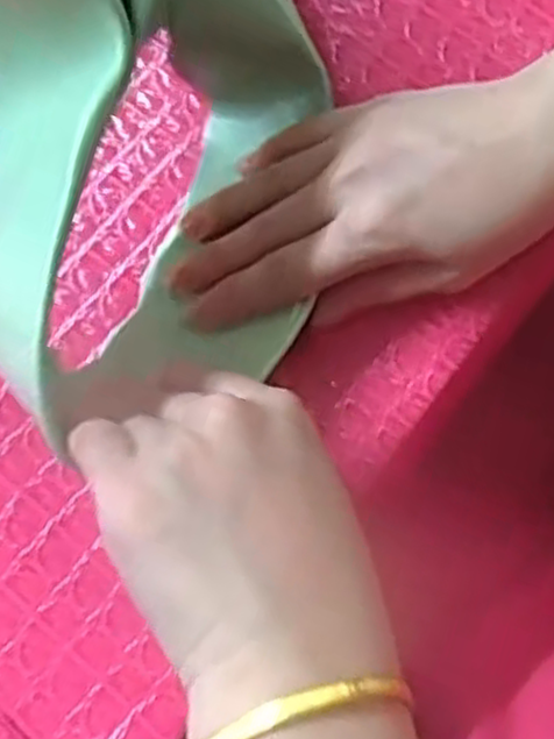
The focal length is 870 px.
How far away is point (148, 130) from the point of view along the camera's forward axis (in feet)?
1.138

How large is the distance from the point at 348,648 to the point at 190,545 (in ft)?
0.149

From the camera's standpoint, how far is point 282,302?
0.998 ft

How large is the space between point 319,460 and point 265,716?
6.9 cm

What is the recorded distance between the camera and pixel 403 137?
0.906 feet

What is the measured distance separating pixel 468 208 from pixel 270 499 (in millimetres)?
115

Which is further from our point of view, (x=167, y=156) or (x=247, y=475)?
(x=167, y=156)

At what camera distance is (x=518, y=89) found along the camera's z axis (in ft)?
0.904

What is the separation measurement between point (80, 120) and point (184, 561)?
12.4 centimetres

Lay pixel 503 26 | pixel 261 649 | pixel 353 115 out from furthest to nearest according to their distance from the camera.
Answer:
pixel 503 26
pixel 353 115
pixel 261 649

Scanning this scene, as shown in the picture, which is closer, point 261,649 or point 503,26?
point 261,649

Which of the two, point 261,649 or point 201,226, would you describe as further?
point 201,226

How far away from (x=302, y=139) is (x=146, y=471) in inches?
5.66

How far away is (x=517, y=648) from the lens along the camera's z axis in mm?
387

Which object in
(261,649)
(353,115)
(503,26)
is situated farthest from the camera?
(503,26)

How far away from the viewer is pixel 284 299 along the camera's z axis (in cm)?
30.3

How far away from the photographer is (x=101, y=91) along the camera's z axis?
9.50 inches

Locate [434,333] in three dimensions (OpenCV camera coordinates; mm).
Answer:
(58, -13, 313)

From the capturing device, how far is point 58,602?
0.320 meters

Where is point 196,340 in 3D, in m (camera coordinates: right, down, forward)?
(-0.028, -0.011, 0.322)

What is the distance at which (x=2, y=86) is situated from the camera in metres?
0.275

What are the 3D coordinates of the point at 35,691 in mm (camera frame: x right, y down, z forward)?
(-80, 109, 316)
